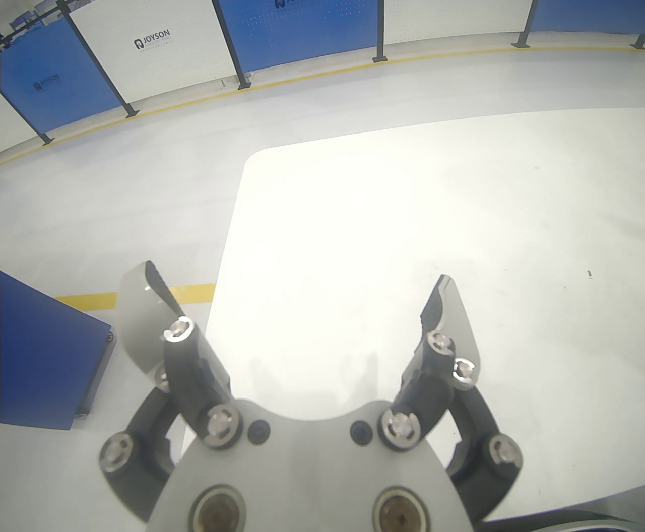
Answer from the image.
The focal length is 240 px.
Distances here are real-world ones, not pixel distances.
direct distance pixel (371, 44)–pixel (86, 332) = 3.28 m
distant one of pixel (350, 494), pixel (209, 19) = Pixel (209, 19)
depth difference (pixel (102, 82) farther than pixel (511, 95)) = 0.84 m
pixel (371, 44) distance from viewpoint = 2.35 m
